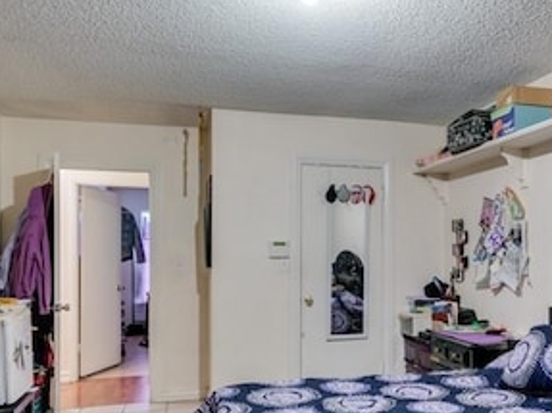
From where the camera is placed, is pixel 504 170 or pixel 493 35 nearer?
pixel 493 35

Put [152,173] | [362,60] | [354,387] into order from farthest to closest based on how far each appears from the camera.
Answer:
[152,173] > [362,60] > [354,387]

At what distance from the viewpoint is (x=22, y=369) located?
3457mm

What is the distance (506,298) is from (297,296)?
1631mm

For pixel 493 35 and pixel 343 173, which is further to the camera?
pixel 343 173

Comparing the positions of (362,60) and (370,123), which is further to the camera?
(370,123)

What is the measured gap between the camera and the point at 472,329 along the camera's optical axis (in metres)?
3.57

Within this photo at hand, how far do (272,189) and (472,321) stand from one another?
1837mm

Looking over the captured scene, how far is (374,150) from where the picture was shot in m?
4.58

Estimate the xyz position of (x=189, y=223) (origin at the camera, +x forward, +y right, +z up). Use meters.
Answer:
(5.06, -0.73, -0.17)

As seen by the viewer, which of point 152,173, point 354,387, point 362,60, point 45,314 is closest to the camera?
point 354,387

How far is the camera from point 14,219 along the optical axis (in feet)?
16.1

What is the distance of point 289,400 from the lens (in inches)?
88.1

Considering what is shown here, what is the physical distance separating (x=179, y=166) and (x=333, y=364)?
86.7 inches

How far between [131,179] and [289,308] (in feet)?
8.81

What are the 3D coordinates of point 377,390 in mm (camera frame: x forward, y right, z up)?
(2367, 463, -831)

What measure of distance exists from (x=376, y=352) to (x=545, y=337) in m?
2.29

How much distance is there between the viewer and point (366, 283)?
449cm

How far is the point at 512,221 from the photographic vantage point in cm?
349

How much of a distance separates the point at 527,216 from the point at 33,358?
3454 mm

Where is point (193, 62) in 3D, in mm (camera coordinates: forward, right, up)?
(3359, -450, 825)

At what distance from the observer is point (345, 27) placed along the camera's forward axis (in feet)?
9.04

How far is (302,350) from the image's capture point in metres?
4.36
